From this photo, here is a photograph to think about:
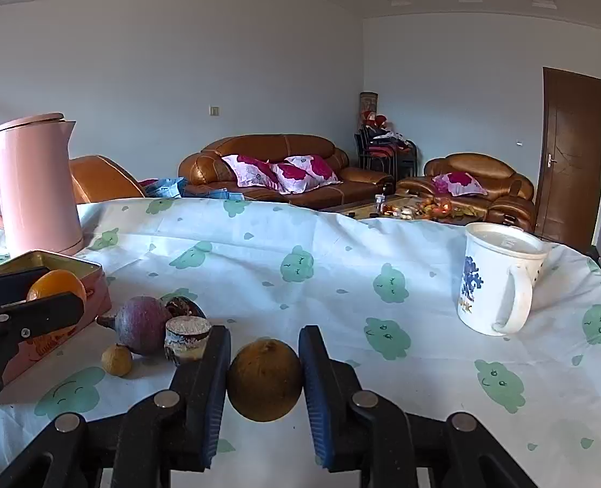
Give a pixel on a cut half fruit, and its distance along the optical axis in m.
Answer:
(186, 337), 0.225 m

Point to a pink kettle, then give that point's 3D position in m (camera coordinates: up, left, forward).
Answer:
(37,186), at (0.087, 0.379, 0.365)

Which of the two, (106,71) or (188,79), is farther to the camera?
(188,79)

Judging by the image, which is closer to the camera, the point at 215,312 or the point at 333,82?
the point at 215,312

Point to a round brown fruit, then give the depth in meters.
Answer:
(265, 383), 0.097 meters

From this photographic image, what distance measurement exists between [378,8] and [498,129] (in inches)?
88.36

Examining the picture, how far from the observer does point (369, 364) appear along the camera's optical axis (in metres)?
0.255

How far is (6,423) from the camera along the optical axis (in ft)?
0.449

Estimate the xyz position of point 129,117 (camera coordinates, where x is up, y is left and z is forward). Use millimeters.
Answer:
(1043, 1361, 2297)

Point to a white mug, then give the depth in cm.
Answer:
(496, 283), 27.7 cm

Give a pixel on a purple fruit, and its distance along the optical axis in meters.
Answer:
[145, 324], 0.229 meters

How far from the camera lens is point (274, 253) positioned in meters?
0.446

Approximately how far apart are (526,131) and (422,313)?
4.104 m

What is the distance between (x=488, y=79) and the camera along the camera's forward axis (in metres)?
3.275

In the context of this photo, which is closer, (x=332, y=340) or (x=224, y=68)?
(x=332, y=340)

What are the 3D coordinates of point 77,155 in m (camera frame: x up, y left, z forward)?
(0.695, 1.687, 2.054)

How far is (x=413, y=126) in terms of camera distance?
13.447 ft

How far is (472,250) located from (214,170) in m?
2.487

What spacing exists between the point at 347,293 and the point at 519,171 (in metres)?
4.057

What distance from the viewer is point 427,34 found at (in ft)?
11.771

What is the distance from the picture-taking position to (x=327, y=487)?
14.9 centimetres

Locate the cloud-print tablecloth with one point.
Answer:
[366, 256]

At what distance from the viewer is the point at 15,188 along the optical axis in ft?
1.144
